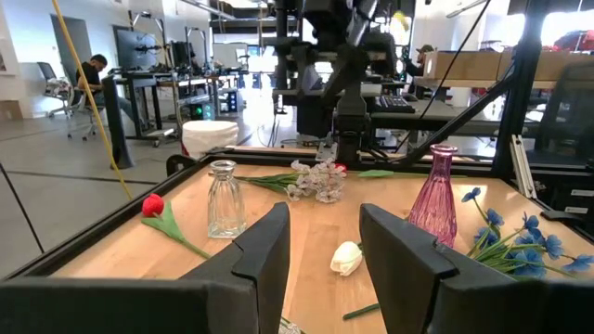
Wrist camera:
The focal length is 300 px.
Query: Is the gap between the fingertips and the green stem @ (368, 309) smaller than 5 in? Format: JSON
Result: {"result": false}
Query: How far is the white tulip @ (347, 258) from where the fingertips are (inches)? A rough figure will do. Format: JSON
Result: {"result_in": 11}
